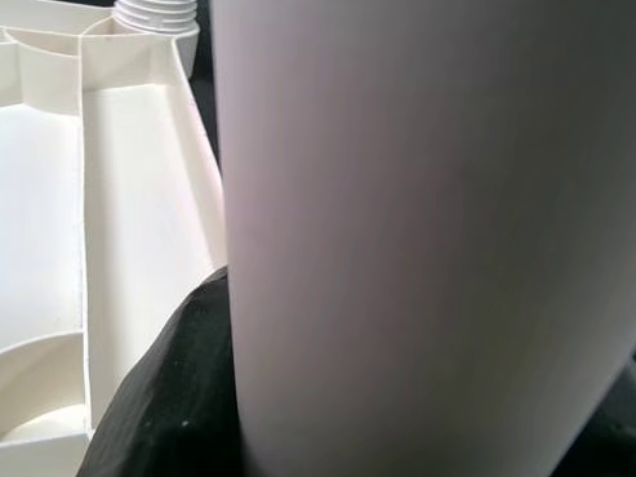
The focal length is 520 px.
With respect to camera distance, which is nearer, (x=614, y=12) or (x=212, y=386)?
(x=614, y=12)

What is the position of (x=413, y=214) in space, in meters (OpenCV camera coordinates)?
(0.009, -0.002, 0.048)

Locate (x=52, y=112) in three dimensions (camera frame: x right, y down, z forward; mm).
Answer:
(-154, -73, 298)

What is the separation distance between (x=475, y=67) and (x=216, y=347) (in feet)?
0.137

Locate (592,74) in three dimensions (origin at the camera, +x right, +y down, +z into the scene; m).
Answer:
(0.021, -0.013, 0.040)

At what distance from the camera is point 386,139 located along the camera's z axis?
0.045m

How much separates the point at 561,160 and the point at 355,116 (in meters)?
0.018

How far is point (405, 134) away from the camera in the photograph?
4.4 cm

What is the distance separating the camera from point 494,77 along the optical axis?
0.041m

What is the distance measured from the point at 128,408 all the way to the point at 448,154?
43 mm

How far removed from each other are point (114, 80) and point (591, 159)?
33.2 centimetres

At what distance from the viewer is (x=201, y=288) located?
7.0 centimetres

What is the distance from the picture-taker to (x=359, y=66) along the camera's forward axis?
42 mm

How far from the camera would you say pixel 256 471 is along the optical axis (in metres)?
0.061

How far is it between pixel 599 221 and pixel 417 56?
0.88 inches

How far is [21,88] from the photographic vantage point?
0.288 m

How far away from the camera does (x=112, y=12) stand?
323 mm

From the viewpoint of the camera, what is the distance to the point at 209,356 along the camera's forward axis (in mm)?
61

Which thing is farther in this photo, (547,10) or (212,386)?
(212,386)
